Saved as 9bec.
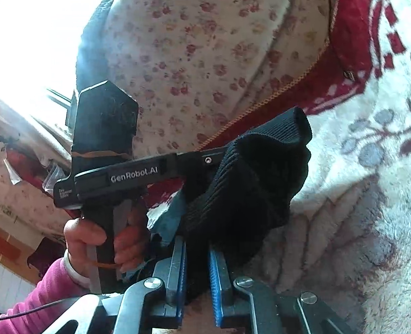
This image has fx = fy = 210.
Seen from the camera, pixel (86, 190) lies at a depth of 0.138 meters.
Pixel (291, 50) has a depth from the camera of 0.327 meters.
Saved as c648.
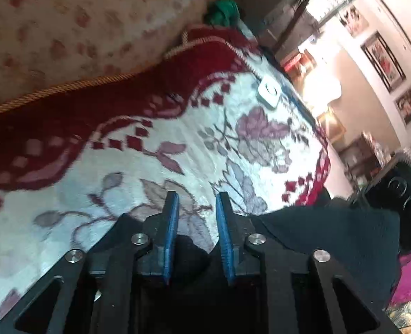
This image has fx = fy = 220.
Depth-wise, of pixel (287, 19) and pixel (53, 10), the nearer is pixel (53, 10).
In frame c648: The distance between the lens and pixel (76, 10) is 0.205 meters.
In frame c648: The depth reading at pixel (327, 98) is 3.853 meters.
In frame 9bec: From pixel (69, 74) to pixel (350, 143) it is 1.681 meters.
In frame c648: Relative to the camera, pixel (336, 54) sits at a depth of 3.432 meters.
